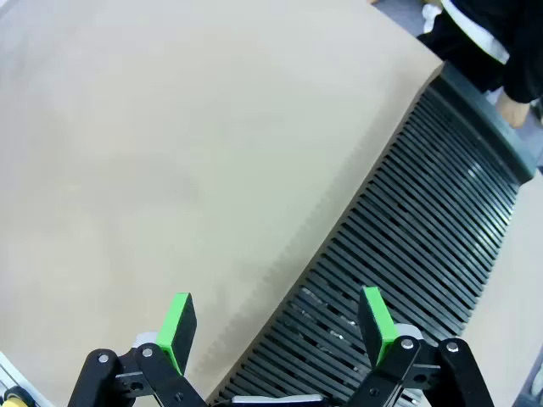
### What distance is the spot at pixel (295,70) from the camera at?
281 millimeters

### At which pixel can you see a long black slotted rack, and how far away, in mm?
(425,229), 255 millimeters

